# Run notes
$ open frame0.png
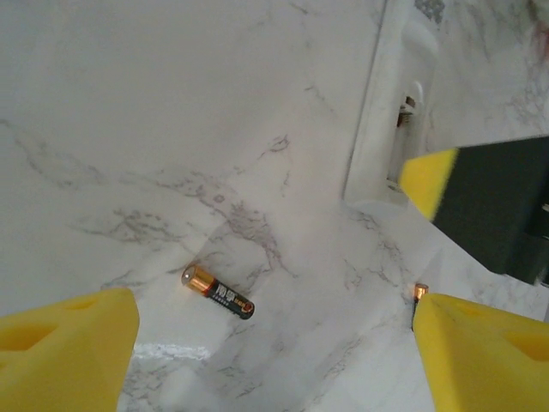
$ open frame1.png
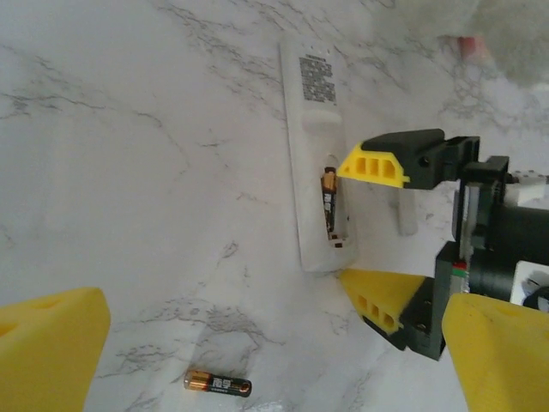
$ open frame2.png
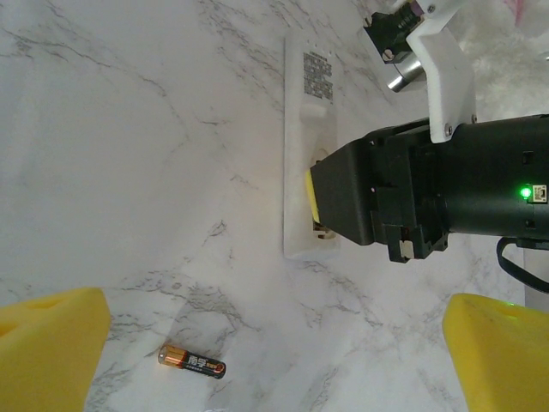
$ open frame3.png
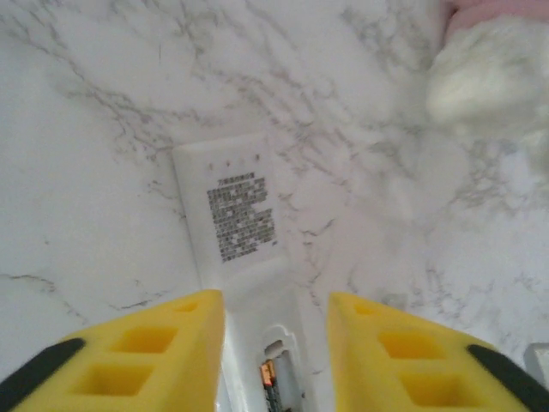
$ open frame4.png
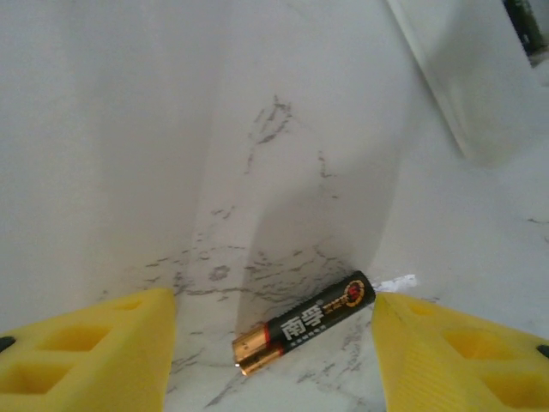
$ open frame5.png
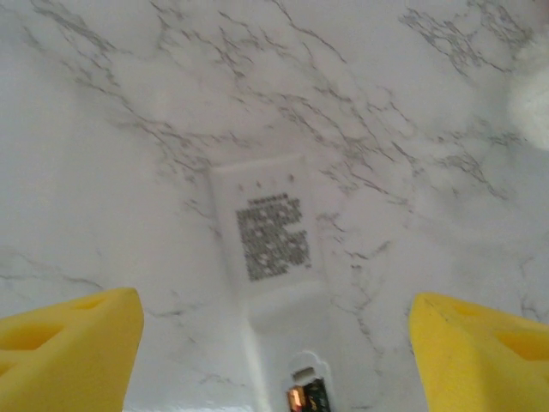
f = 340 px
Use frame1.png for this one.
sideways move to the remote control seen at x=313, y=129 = 2.6 cm right
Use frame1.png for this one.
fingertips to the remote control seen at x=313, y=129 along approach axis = 17.7 cm
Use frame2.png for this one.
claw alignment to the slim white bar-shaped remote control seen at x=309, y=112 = 2.3 cm right, 0.7 cm up
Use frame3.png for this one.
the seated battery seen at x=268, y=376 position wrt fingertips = 0.4 cm left, 9.0 cm down, 3.8 cm forward
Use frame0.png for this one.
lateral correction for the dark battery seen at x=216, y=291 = 2.8 cm left
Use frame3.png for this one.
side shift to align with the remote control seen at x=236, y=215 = 2.0 cm left
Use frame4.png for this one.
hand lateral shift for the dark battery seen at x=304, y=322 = 0.8 cm right
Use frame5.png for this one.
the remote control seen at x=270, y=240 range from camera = 16.2 cm
